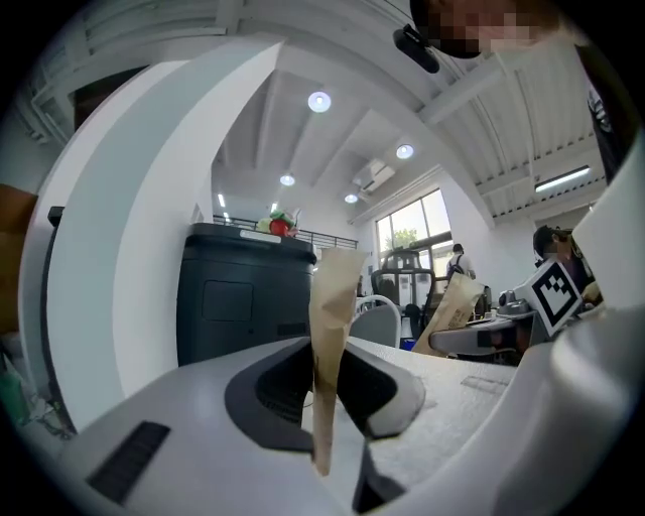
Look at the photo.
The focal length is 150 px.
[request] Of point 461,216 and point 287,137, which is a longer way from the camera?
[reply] Point 287,137
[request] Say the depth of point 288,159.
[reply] 503cm
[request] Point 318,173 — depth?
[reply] 564cm
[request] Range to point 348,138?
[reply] 402cm
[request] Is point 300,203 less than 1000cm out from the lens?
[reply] Yes
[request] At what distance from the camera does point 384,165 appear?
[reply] 466cm
